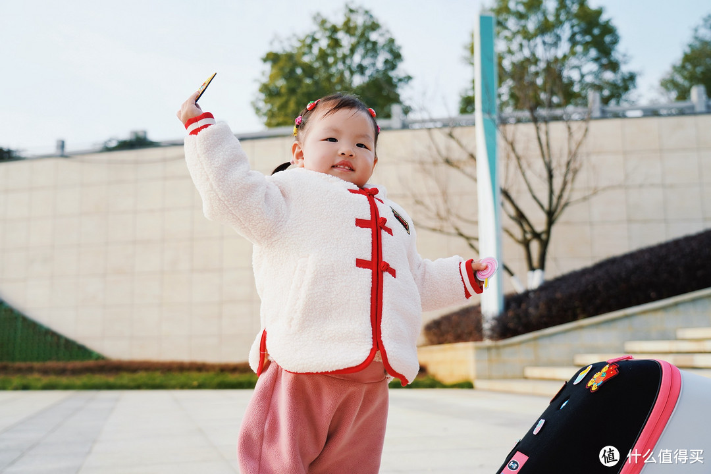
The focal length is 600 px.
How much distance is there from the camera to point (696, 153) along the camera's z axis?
384 inches

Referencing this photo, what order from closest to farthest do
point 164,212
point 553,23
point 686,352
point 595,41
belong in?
point 686,352 < point 164,212 < point 553,23 < point 595,41

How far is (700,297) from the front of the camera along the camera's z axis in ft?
19.9

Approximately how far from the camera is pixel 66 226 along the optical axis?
1131 centimetres

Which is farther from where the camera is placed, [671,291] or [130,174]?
[130,174]

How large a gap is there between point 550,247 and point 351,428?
8812mm

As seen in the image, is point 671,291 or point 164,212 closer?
point 671,291

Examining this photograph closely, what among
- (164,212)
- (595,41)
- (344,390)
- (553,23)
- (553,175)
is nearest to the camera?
(344,390)

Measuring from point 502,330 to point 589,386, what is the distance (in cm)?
566

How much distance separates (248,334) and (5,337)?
14.9 ft

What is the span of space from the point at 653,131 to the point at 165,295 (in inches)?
346

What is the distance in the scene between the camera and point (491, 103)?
7.87 meters

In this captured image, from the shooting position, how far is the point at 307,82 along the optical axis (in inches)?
632

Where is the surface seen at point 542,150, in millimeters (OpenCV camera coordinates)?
(2702, -1253, 8719)

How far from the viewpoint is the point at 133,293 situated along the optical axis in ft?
35.7

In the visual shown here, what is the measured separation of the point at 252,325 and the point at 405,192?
11.6ft

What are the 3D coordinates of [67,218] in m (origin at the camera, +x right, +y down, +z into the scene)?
(-5.42, -0.34, 11.34)

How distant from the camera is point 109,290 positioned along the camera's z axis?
432 inches

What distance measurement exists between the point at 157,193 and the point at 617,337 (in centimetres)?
827

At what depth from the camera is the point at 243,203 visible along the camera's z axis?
4.85ft

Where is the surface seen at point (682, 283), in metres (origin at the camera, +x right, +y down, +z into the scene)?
(3.50, 0.50, 6.45)

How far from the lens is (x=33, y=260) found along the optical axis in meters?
11.3

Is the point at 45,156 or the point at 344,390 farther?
the point at 45,156
